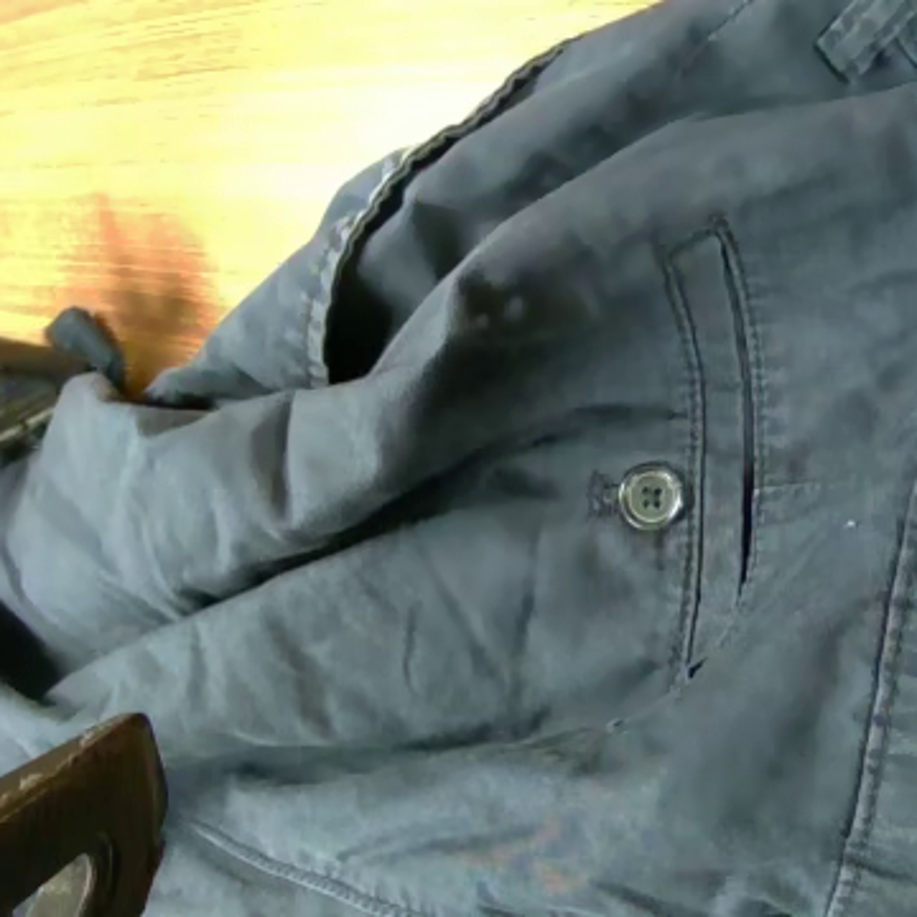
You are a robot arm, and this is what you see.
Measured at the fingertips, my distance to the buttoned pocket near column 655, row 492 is 11.2 centimetres.
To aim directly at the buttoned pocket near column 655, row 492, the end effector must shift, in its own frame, down.
